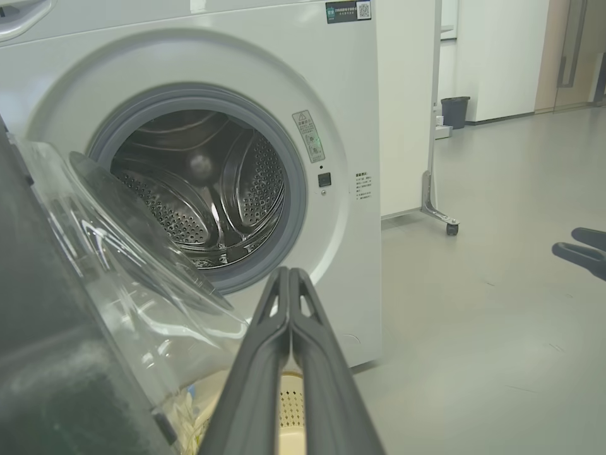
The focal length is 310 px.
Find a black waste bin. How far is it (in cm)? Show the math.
Position in the image: (454, 112)
Edge pixels: (455, 97), (455, 129)
Size in pixels = 129 - 97 = 32 px
Physical size: about 29.1 cm
Distance from the camera = focal length * physical size / size in pixels = 310 * 29.1 / 32 = 281.9 cm
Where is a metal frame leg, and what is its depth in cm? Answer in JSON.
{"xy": [427, 192], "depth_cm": 130.8}
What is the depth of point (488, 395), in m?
0.63
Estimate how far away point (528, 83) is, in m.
2.85
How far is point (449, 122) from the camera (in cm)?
298.4
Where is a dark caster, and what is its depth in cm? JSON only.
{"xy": [451, 228], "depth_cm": 123.1}
